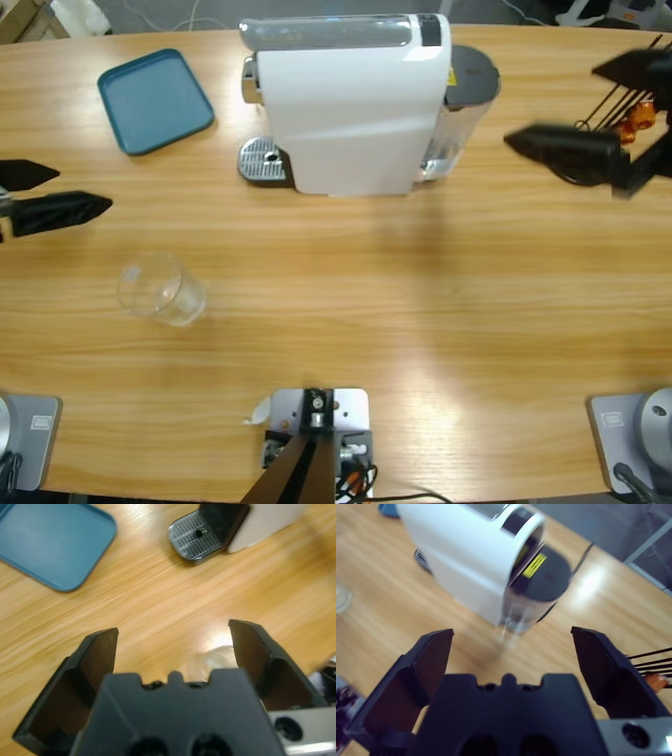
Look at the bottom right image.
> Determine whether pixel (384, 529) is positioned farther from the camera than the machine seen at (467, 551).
Yes
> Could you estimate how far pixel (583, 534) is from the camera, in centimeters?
Approximately 157.8 cm.
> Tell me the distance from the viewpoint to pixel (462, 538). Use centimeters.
I'd estimate 19.5 cm.
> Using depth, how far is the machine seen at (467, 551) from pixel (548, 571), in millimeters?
115 mm or so.
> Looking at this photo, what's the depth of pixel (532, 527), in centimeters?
Looks like 17.9 cm.
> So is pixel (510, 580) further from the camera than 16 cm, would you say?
Yes
